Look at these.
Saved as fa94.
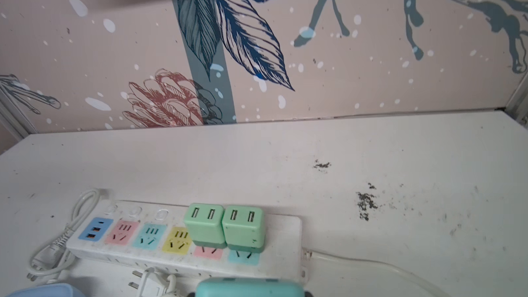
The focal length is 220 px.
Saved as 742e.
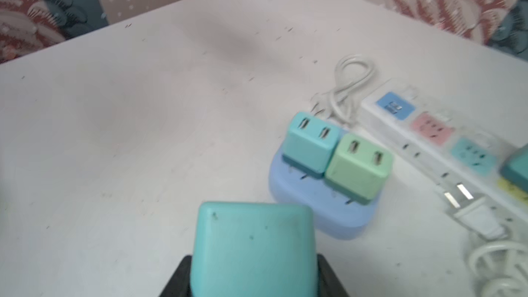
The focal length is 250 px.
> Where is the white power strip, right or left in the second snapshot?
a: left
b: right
b
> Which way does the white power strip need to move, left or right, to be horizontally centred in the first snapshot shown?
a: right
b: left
a
